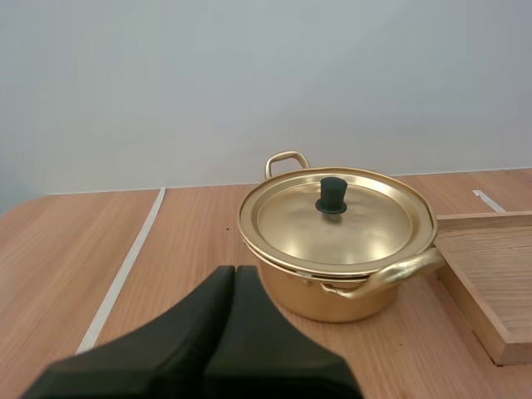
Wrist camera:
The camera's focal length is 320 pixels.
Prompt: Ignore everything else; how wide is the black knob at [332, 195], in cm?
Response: 2.0

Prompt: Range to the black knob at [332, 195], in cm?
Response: 27.3

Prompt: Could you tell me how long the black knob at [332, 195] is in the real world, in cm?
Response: 3.3

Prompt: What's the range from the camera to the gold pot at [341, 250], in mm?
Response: 244

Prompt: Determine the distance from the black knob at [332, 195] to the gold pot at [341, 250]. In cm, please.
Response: 5.1

